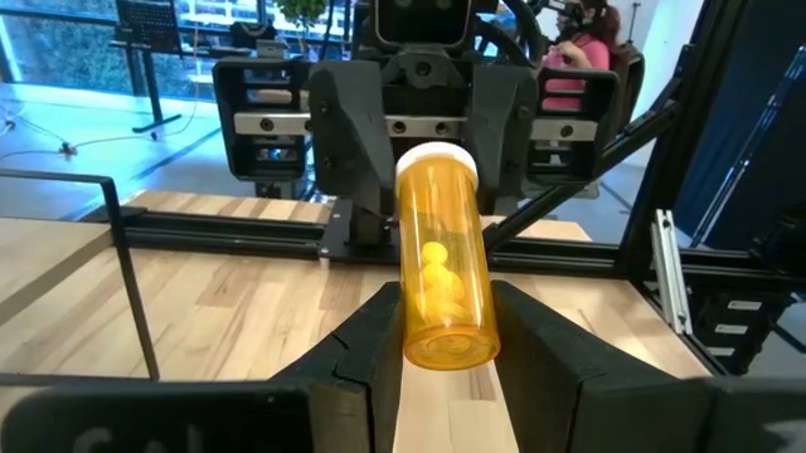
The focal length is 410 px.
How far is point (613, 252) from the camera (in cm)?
58.1
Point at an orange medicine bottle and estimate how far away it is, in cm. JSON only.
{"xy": [451, 341], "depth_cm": 9.2}
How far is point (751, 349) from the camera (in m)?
0.601
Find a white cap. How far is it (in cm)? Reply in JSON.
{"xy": [430, 150], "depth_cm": 12.0}
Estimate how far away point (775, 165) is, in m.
2.179
